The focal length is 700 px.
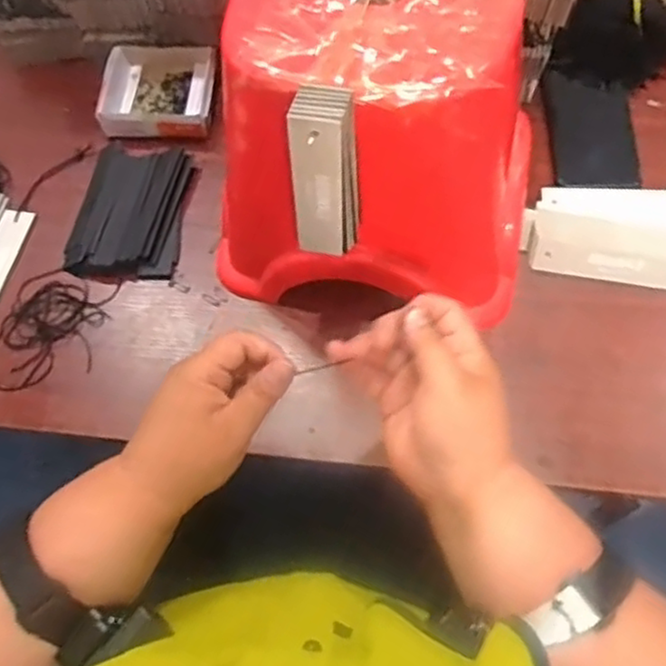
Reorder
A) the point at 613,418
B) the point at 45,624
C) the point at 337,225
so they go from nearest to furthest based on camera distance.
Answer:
1. the point at 45,624
2. the point at 337,225
3. the point at 613,418

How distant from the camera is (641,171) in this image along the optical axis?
652 mm

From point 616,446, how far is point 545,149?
0.302 meters

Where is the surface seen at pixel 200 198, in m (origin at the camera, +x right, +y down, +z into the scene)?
(-0.129, -0.131, 0.678)

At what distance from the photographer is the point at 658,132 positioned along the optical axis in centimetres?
67.1

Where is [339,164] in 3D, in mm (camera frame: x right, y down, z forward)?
(4, -104, 428)

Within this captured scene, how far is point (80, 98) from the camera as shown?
76.2 cm

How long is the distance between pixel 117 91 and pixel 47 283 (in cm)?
22.6

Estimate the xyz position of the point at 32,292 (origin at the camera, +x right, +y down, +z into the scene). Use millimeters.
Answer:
(-273, -37, 632)

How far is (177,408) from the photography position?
0.408 metres

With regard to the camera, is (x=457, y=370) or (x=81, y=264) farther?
(x=81, y=264)

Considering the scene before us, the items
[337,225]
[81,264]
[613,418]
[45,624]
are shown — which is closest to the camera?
[45,624]

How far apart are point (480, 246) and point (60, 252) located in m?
0.388

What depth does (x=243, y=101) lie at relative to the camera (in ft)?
1.559

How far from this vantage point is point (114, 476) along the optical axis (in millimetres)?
405

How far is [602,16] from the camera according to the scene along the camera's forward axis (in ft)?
2.297

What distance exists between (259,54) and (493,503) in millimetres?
310

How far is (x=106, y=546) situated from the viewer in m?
0.396

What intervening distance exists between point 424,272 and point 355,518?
421 mm

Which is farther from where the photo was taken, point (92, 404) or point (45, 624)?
point (92, 404)

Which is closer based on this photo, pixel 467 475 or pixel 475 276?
pixel 467 475

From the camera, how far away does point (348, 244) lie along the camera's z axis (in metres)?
0.507
